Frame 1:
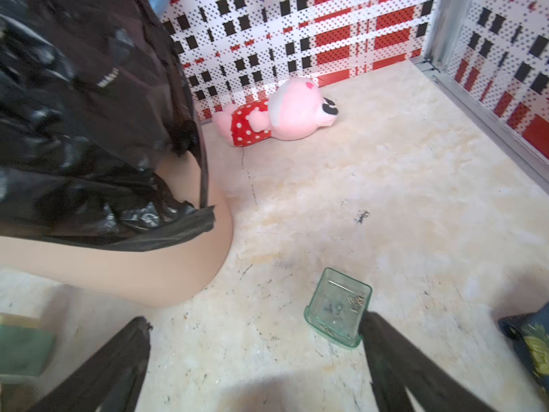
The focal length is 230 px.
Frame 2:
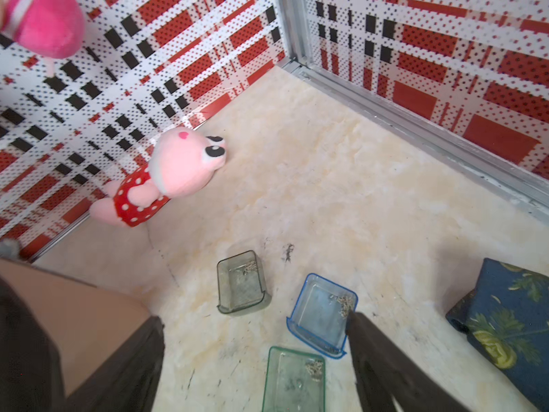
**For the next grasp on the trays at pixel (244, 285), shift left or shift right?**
It's left for the trays at pixel (244, 285).

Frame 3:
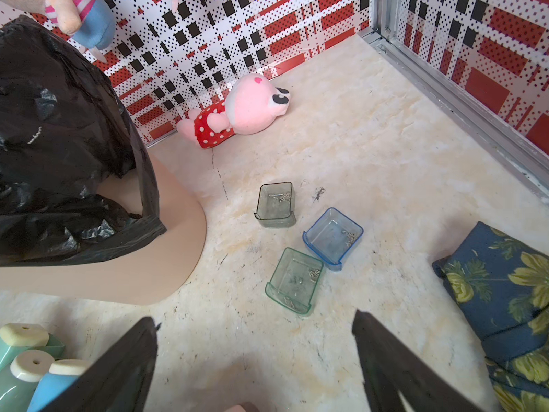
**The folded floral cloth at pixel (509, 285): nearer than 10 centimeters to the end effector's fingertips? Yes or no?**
No

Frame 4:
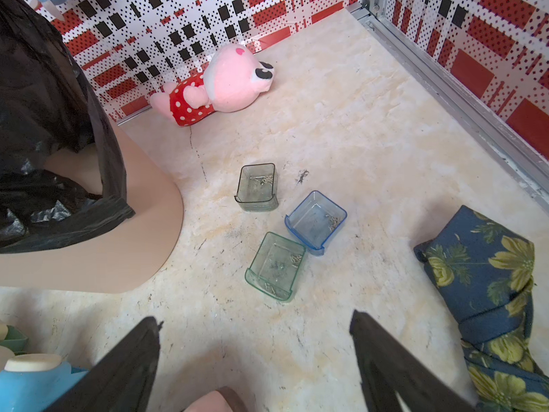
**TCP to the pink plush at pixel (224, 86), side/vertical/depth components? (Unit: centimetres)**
4.7 centimeters left, 7.9 centimeters up and 33.2 centimeters forward from the fingertips.

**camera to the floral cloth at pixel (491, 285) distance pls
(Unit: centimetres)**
The floral cloth at pixel (491, 285) sits about 18.5 centimeters away.

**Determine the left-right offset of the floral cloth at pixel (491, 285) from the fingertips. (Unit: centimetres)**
Estimate: 19.1 centimeters right.

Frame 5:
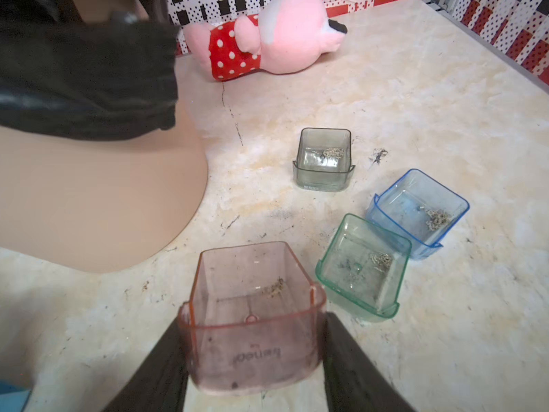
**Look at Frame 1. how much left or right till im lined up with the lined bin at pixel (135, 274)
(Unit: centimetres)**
Should be 12.3 centimeters left.

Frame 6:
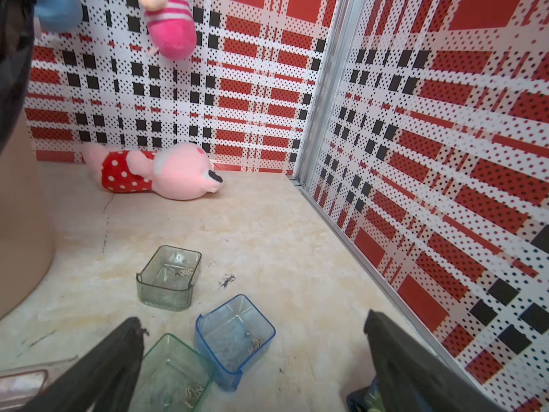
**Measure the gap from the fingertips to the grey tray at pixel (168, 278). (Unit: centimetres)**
roughly 20.4 centimeters

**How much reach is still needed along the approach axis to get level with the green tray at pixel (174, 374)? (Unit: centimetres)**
Close to 4.9 centimeters.

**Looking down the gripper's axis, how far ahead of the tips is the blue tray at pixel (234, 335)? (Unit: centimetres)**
Roughly 8.6 centimeters.

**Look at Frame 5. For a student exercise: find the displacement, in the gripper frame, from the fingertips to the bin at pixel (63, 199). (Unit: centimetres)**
Go 11.9 centimeters left, 2.6 centimeters up and 6.5 centimeters forward.

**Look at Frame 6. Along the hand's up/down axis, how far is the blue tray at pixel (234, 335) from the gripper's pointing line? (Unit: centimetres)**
You need 12.3 centimeters down.

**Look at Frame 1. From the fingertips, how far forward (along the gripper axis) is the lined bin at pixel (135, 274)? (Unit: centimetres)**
Looks like 11.8 centimeters.

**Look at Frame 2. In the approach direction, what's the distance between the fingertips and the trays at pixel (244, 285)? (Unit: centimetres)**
14.7 centimeters more.

